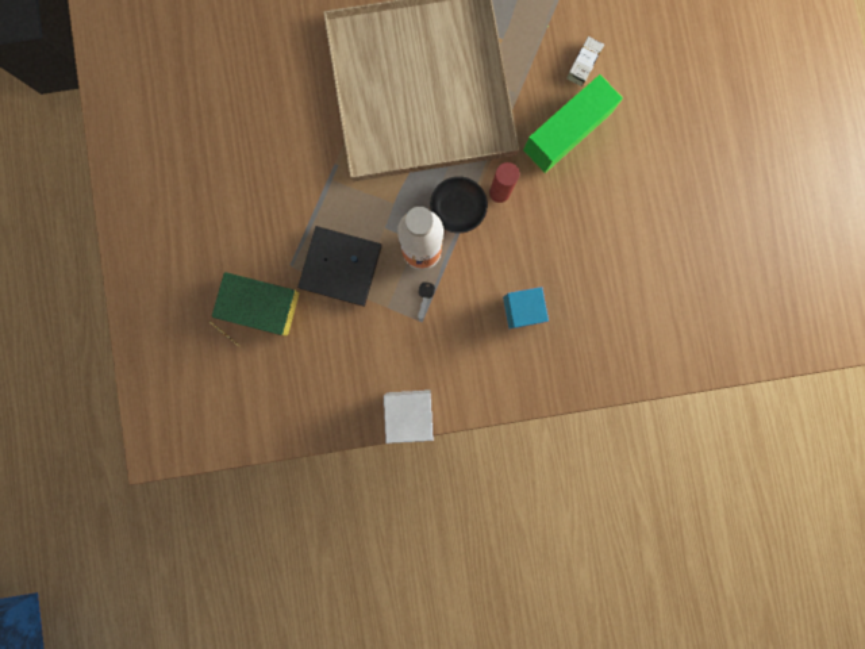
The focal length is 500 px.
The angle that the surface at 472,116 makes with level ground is 0 deg.
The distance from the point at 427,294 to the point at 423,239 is 14.1 cm.
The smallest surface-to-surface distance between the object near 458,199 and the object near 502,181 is 0.8 cm.
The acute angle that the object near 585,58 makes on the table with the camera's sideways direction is 62 deg.
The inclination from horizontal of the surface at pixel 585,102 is 0 deg.
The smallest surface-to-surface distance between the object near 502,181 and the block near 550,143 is 5.1 cm.
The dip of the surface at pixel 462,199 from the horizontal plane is 2 deg.
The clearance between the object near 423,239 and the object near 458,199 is 1.3 cm.
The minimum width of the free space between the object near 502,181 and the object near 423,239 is 9.6 cm.
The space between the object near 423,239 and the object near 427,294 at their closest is 1.7 cm.
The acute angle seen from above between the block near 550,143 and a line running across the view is 42 deg.
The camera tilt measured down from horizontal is 87 deg.
